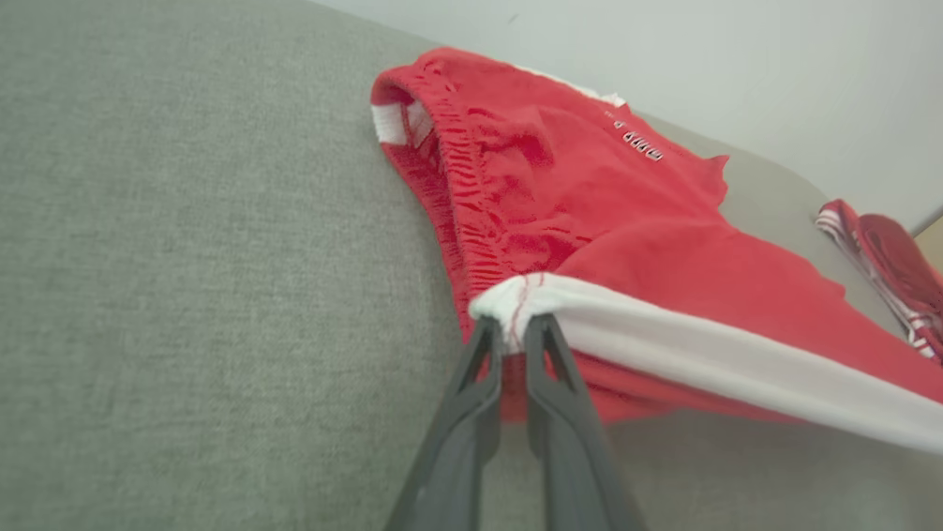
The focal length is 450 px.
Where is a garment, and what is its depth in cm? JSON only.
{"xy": [872, 238], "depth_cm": 41.9}
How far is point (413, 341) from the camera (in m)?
0.164
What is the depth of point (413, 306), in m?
0.172
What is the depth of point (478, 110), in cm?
21.6
